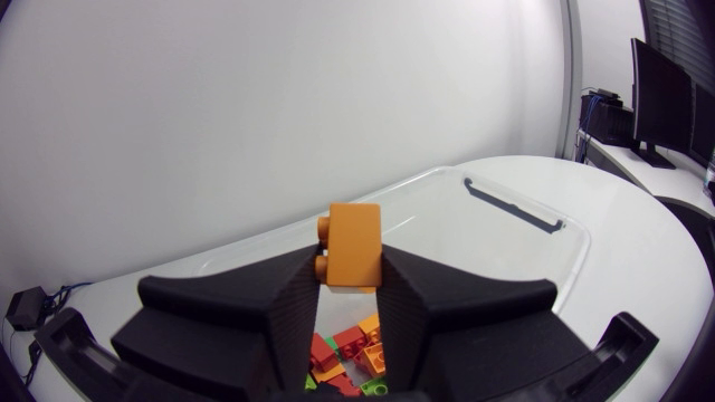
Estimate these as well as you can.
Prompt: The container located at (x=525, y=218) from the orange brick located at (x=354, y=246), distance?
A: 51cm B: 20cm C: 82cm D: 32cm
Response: B

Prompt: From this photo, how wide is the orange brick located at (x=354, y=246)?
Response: 2cm.

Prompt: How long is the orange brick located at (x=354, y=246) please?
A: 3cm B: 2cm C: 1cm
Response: A

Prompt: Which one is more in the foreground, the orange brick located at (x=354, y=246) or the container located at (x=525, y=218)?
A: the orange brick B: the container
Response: A

